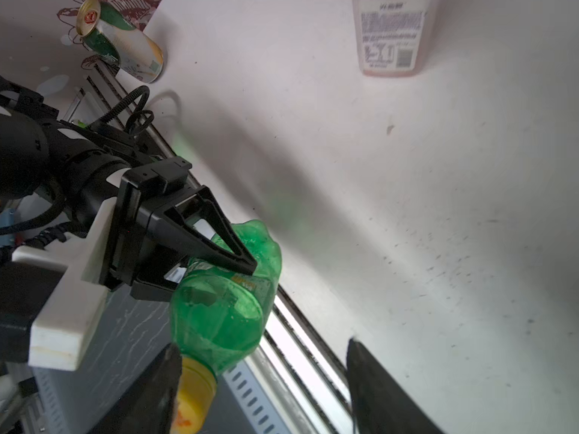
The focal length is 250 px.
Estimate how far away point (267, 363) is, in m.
0.318
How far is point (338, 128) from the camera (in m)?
0.312
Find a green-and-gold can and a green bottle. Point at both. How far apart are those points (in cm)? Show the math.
Green-and-gold can: pixel (124, 46), depth ~ 38.0 cm
Green bottle: pixel (222, 301), depth ~ 15.1 cm
Gap across the image ~ 33.7 cm
Depth gap = 38.0 - 15.1 = 22.9 cm
Total distance = sqrt(gap across the image**2 + depth gap**2) = sqrt(33.7**2 + 22.9**2) = 40.7 cm
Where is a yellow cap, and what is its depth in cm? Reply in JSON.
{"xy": [197, 384], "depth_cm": 11.7}
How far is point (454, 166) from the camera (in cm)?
26.0
